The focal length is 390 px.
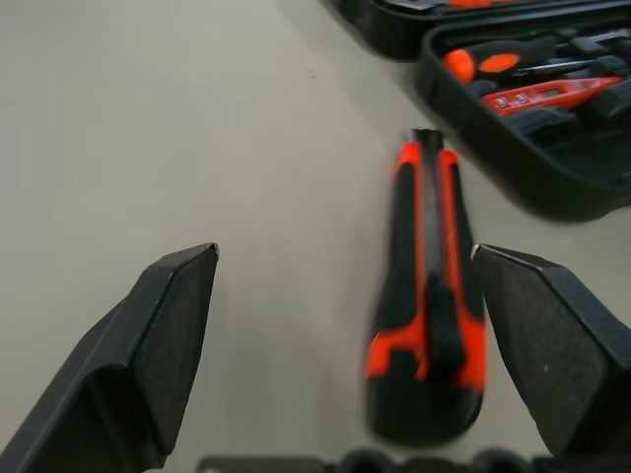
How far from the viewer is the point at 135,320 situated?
6.4cm

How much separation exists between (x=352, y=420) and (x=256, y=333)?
0.039 m

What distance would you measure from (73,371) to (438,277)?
0.109 metres

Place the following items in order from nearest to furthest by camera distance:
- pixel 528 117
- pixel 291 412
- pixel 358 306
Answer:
pixel 291 412 → pixel 358 306 → pixel 528 117

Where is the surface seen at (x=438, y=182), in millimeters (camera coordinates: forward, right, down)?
(162, 51, -23)

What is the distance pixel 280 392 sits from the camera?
0.115m

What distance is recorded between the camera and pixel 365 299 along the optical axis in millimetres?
138

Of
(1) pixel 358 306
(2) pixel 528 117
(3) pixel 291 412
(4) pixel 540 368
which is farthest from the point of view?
(2) pixel 528 117

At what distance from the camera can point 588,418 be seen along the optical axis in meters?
0.062

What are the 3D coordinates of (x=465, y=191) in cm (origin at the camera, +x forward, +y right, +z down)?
(17.9, 6.9, -2.2)

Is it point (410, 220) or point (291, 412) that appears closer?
point (291, 412)

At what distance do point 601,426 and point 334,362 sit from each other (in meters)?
0.076

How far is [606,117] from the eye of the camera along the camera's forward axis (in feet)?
0.657

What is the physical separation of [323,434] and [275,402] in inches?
0.66

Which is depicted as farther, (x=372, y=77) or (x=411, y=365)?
(x=372, y=77)

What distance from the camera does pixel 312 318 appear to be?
5.14 inches

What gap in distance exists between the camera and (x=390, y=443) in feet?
0.367

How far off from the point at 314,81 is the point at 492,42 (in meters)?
0.108

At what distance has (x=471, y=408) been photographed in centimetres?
11.2

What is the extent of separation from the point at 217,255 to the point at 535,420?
8.1cm

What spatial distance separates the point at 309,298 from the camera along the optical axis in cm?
13.4

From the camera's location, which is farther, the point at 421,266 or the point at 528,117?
the point at 528,117

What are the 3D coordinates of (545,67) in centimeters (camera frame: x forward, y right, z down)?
(22.3, 13.3, -10.0)
